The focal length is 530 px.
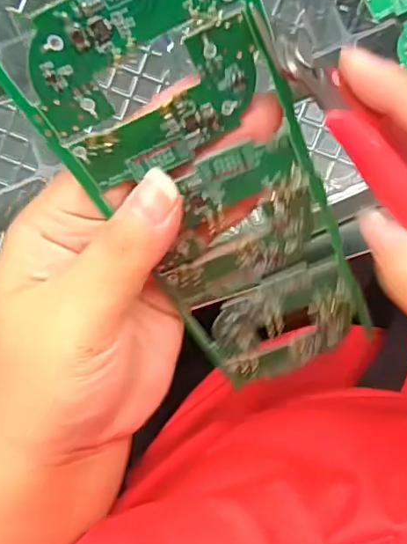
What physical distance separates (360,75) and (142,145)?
0.068 metres

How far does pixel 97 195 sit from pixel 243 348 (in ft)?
0.306

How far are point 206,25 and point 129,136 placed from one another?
38mm

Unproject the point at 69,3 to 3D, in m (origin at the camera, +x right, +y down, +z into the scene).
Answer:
(-0.031, -0.064, 0.138)

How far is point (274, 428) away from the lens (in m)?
0.288

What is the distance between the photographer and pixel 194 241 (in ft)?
0.633

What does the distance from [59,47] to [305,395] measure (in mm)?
248

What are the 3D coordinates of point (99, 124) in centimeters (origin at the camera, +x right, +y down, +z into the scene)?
(-2.9, -4.2, 16.0)

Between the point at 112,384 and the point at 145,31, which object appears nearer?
the point at 145,31

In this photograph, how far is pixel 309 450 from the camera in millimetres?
244

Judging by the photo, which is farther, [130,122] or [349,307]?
[349,307]

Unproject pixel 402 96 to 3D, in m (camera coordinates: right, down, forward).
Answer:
(0.059, -0.051, 0.154)

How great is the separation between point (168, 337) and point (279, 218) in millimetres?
67

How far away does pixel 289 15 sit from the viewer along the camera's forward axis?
1.081 feet

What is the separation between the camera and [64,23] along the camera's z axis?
5.52 inches

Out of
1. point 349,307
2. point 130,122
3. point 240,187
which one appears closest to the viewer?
point 130,122

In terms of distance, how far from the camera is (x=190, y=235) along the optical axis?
0.626 feet

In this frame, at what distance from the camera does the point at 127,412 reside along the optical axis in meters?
0.207

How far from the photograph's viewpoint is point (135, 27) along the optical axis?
0.144 m

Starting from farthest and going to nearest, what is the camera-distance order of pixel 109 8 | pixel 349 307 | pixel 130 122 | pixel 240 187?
pixel 349 307 → pixel 240 187 → pixel 130 122 → pixel 109 8

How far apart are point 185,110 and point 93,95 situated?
26 millimetres

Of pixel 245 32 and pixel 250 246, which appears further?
pixel 250 246

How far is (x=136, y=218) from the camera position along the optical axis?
0.170 m
